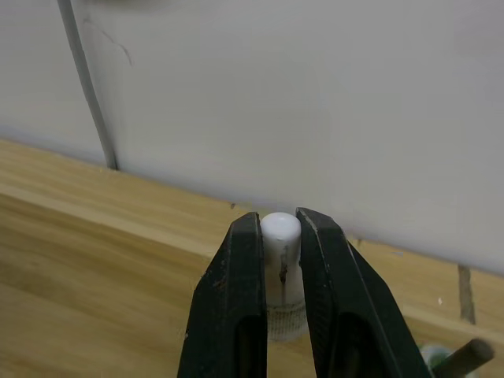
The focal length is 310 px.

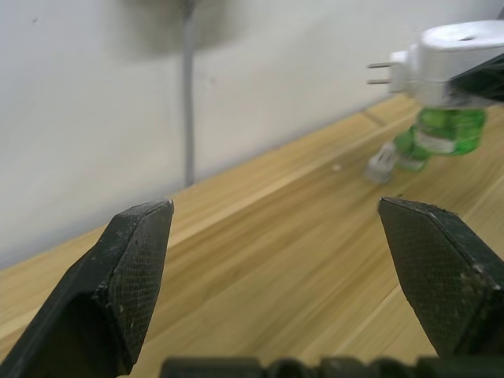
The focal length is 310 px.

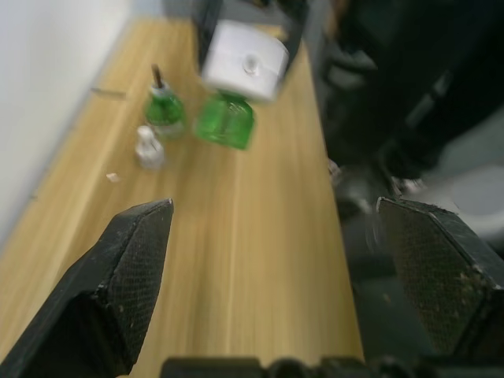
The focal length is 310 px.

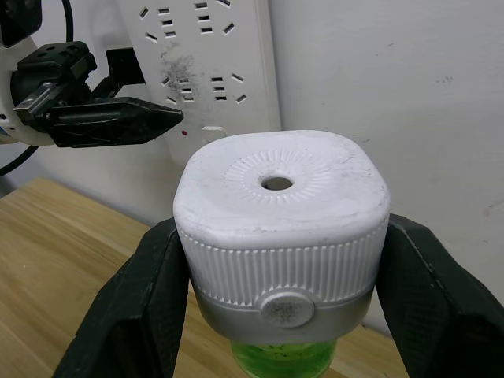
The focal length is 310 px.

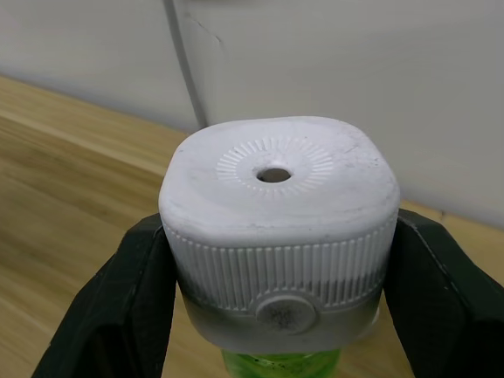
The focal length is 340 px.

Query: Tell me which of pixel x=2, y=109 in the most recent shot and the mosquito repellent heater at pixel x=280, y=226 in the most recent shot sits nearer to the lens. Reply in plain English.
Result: Depth-wise, of pixel x=2, y=109 in the most recent shot and the mosquito repellent heater at pixel x=280, y=226 in the most recent shot, the nearer is the mosquito repellent heater at pixel x=280, y=226 in the most recent shot.
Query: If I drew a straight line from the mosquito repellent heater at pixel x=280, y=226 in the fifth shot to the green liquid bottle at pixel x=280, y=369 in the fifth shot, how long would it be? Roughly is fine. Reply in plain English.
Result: The distance of the mosquito repellent heater at pixel x=280, y=226 in the fifth shot from the green liquid bottle at pixel x=280, y=369 in the fifth shot is about 5cm.
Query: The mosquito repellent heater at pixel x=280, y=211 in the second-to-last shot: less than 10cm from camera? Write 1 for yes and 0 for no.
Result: 1
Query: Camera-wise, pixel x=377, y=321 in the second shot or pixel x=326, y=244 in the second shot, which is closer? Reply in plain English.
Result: Of pixel x=377, y=321 in the second shot and pixel x=326, y=244 in the second shot, the one in front from the camera's view is pixel x=377, y=321 in the second shot.
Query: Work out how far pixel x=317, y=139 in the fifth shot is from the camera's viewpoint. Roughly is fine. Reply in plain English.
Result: Pixel x=317, y=139 in the fifth shot is at a depth of 10cm.
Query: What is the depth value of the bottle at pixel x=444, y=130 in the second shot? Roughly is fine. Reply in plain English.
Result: The z-distance from the camera to the bottle at pixel x=444, y=130 in the second shot is 26cm.
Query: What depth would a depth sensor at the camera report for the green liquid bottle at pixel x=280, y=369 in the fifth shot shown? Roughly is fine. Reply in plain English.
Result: Along the camera's viewing axis, the green liquid bottle at pixel x=280, y=369 in the fifth shot shown is 9cm out.
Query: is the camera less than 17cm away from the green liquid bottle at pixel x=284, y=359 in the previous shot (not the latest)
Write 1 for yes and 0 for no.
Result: 1
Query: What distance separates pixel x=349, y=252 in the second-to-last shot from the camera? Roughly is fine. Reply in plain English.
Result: From the lens, pixel x=349, y=252 in the second-to-last shot is about 7cm away.
